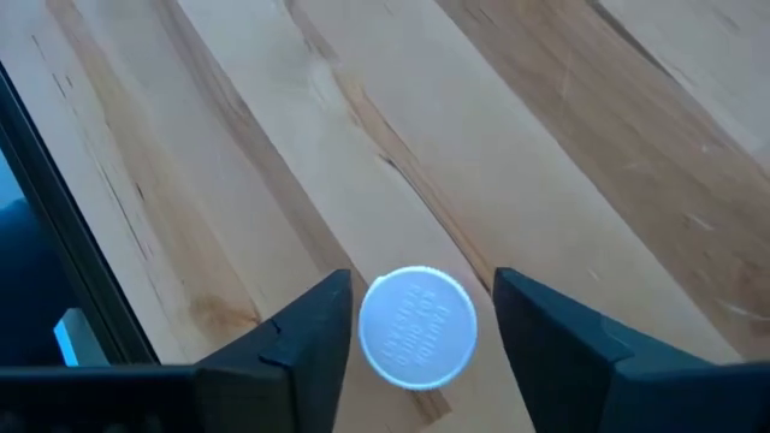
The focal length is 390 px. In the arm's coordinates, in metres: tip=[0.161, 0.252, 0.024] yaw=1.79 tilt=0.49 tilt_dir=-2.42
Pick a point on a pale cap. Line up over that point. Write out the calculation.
Pale cap: pixel (418, 327)
Where the gripper would land: (430, 284)
Offset right in the image ≈ 0.001 m
Offset up in the image ≈ -0.007 m
Image right, in the arm's axes = (cos(yaw), sin(yaw)) = (cos(1.79), sin(1.79)) = (-0.217, 0.976)
Image up, in the arm's axes = (-sin(yaw), cos(yaw)) = (-0.976, -0.217)
Move = offset right · image right + offset up · image up = 0.001 · (-0.217, 0.976) + (-0.007) · (-0.976, -0.217) = (0.007, 0.002) m
Goal = tip + move = (0.161, 0.252) + (0.007, 0.002) = (0.168, 0.254) m
Length of the move = √(0.007² + 0.002²) = 0.007 m
Lined up before the move (within 0.02 m)? 0.007 < 0.02, so yes
